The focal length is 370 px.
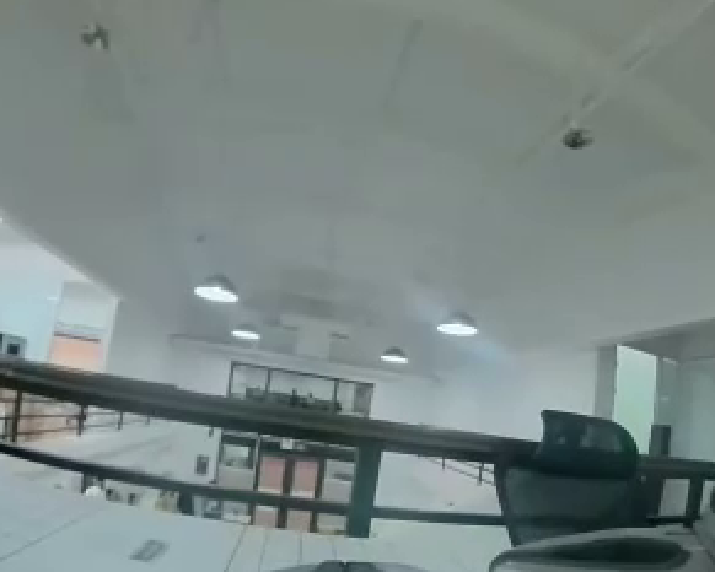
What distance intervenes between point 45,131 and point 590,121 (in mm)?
4473

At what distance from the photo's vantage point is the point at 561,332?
4329mm

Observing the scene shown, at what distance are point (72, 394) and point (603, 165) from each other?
4076mm

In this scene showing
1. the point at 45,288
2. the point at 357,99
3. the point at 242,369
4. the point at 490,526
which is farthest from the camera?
the point at 242,369

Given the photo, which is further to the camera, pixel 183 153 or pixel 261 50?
pixel 183 153

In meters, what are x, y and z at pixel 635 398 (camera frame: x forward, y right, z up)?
(3.980, 3.576, -1.258)

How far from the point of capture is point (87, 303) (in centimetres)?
441.4

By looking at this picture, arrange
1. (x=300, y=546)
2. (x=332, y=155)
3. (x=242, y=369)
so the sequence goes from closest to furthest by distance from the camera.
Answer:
(x=300, y=546)
(x=332, y=155)
(x=242, y=369)

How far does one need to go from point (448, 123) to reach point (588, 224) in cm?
202.0

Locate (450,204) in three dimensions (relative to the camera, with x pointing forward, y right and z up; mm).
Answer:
(4071, 1003, 896)

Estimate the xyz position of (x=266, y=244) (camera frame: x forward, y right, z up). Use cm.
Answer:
(510.8, -123.7, 59.5)

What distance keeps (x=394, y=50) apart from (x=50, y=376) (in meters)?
2.926

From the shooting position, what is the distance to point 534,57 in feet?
8.211

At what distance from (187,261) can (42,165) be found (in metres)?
2.967

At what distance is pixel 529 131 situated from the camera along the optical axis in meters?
3.094

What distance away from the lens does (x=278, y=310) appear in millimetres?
5940

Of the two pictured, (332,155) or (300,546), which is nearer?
(300,546)

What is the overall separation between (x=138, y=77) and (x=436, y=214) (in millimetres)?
3205

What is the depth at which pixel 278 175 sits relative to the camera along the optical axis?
13.029ft

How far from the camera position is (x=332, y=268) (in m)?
5.502

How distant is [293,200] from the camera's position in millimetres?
4315

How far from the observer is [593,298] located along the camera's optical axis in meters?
3.963
